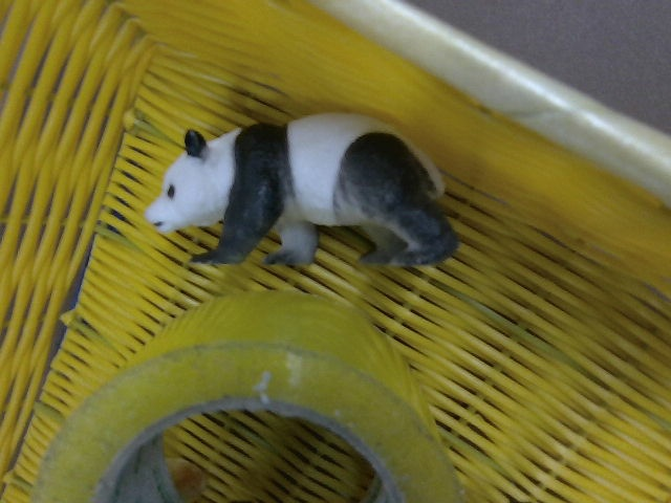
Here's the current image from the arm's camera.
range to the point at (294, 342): 0.117m
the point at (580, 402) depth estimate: 0.157m
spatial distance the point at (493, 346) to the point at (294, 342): 0.077m
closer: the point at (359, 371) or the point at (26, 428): The point at (359, 371)
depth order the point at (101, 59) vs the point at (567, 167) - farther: The point at (101, 59)
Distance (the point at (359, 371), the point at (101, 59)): 0.127m
